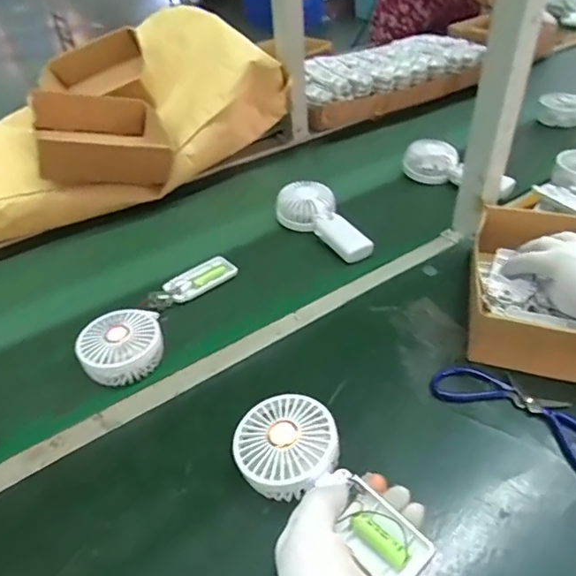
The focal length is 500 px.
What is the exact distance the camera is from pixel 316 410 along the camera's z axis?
1.456ft

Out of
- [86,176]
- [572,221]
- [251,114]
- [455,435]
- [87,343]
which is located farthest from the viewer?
[251,114]

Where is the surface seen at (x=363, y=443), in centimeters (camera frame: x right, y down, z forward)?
(7.3, 15.0, 48.5)

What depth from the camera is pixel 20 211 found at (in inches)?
29.35

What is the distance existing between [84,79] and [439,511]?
1.051 m

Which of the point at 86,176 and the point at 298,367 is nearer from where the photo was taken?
the point at 298,367

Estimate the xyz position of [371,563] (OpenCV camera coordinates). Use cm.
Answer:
(6.0, 19.9, 36.3)

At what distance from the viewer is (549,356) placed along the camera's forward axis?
1.678 feet

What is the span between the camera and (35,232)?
76.4 centimetres

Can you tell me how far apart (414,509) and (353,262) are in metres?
0.362

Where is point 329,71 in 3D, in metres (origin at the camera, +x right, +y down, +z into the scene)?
(0.086, -0.447, 1.045)

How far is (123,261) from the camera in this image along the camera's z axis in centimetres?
80.5

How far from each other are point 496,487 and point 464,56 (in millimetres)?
967

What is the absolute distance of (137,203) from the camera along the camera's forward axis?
0.818 metres

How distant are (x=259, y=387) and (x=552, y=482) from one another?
0.919 ft

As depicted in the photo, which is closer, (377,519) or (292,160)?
(377,519)

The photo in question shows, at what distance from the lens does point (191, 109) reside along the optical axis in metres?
0.891

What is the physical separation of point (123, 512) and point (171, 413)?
106mm

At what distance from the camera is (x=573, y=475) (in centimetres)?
45.0

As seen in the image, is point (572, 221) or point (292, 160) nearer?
point (572, 221)

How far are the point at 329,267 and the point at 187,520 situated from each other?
15.35 inches

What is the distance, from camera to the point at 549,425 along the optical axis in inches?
19.08

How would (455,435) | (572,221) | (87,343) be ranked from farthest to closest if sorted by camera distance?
1. (572,221)
2. (87,343)
3. (455,435)
